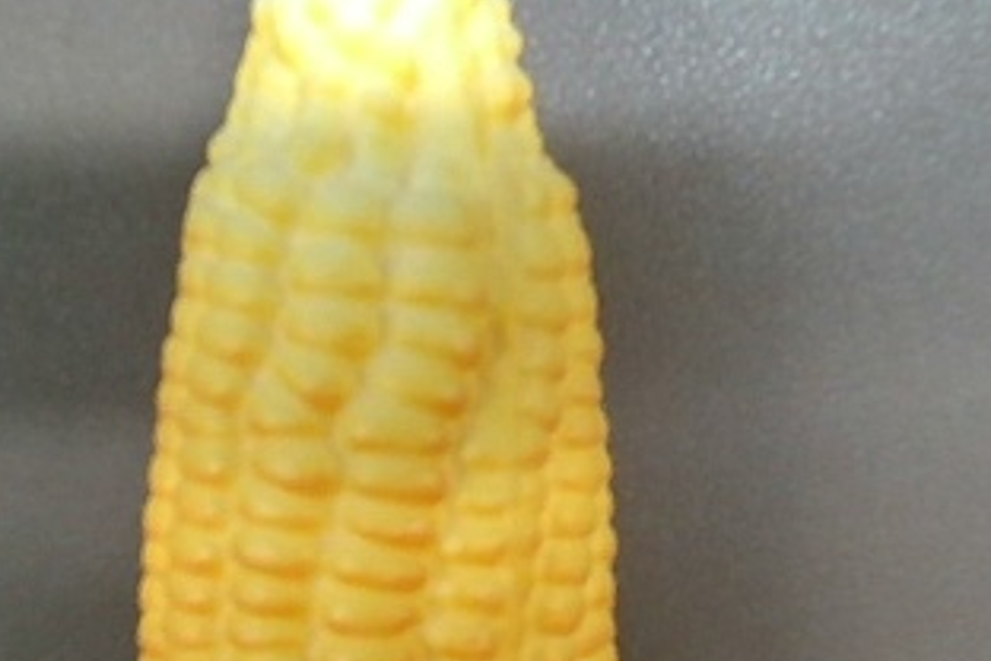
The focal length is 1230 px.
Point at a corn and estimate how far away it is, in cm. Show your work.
Location: (373, 630)
Edges: (150, 497), (608, 497)
Size in pixels = 608 - 150 = 458 px
Actual size ≈ 4.2 cm
Depth = focal length × actual size / size in pixels = 1230 × 4.2 / 458 = 11.3 cm
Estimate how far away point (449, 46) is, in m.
0.106
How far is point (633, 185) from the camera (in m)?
0.131
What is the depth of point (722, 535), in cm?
14.2
